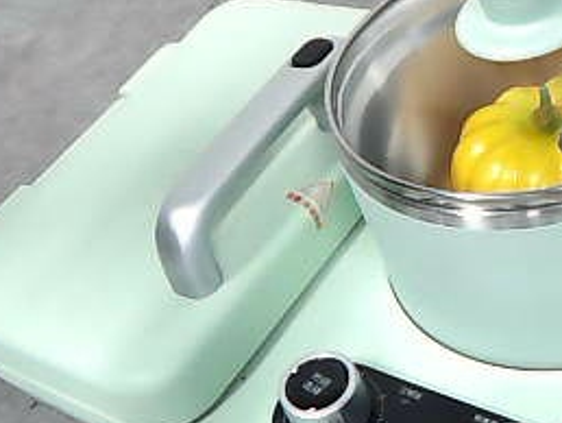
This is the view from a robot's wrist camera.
(1) Distance of the spot at [560, 201] relative to the spot at [210, 393]? Answer in cm. No need to be exact.
Solution: 17
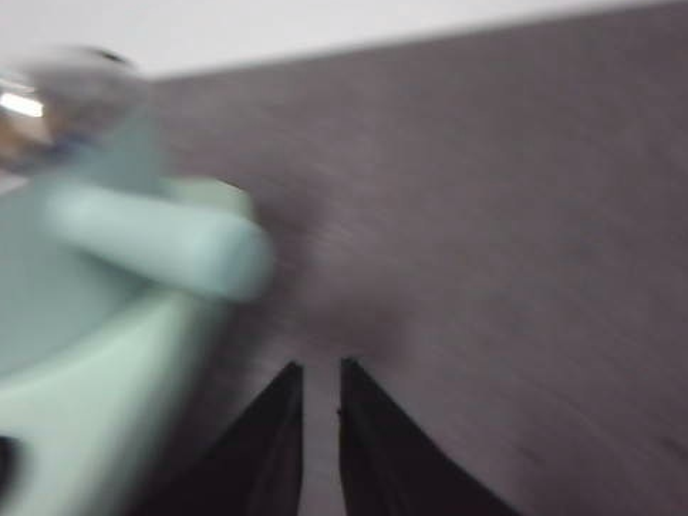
(2) Distance of the spot at [525, 472] relative to the spot at [459, 297]? Answer in cm. No need to be exact.
Solution: 11
